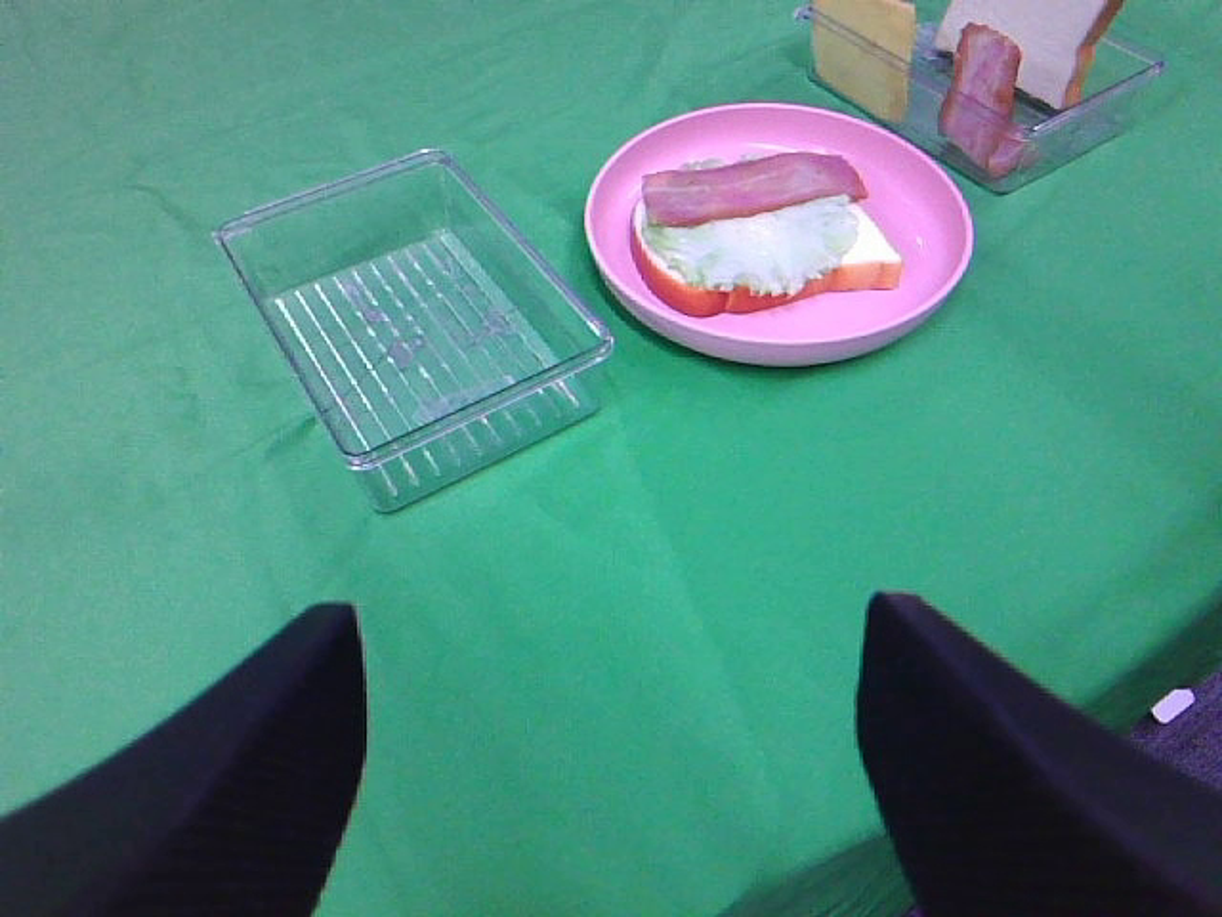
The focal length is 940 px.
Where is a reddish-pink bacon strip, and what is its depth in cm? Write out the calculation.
Location: (753, 186)
Endpoints: (643, 203), (855, 171)
Size in the image = sqrt((855 - 643)^2 + (203 - 171)^2) = 214 px
Actual size: about 12.5 cm
Distance = focal length * actual size / size in the image = 940 * 12.5 / 214 = 54.9 cm
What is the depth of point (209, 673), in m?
0.386
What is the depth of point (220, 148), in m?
0.630
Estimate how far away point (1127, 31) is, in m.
0.704
